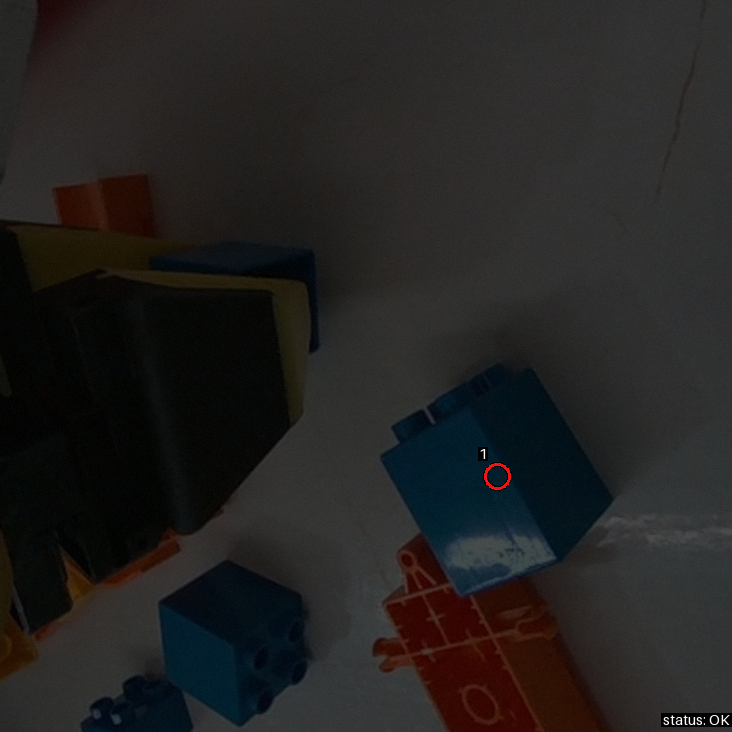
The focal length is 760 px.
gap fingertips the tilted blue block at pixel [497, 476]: 7.5 cm
